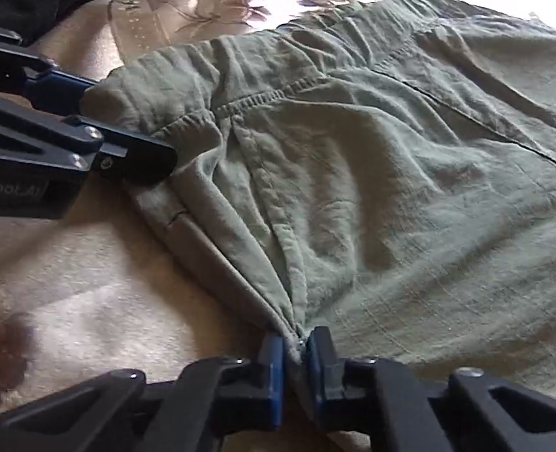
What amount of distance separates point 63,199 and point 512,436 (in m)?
0.13

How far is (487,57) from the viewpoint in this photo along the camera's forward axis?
0.866 ft

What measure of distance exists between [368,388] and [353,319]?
6.6cm

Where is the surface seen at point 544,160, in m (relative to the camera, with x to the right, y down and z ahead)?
(0.130, -0.032, 0.211)

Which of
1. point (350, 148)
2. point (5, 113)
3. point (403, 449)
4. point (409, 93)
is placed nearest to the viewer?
point (403, 449)

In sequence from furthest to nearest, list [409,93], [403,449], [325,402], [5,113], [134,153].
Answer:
[409,93]
[134,153]
[5,113]
[325,402]
[403,449]

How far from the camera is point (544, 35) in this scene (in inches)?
11.06

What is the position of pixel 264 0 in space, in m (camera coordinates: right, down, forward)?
(-0.011, -0.174, 0.349)

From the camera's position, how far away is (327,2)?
1.214 feet

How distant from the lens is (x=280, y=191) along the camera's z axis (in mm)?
185

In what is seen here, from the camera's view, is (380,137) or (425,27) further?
(425,27)

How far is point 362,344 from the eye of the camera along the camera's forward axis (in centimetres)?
15.4

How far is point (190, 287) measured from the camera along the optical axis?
177mm

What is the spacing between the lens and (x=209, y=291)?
6.76 inches

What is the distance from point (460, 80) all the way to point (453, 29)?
0.160ft

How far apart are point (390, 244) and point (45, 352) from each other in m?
0.13

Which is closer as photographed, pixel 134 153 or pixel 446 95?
pixel 134 153

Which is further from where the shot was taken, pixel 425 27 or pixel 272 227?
pixel 425 27

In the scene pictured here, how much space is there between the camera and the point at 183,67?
21.0 centimetres

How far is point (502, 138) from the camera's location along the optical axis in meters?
0.22

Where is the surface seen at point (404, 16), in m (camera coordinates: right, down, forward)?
(0.081, -0.135, 0.286)

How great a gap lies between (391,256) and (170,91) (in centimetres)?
11.2

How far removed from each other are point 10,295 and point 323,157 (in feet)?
0.44
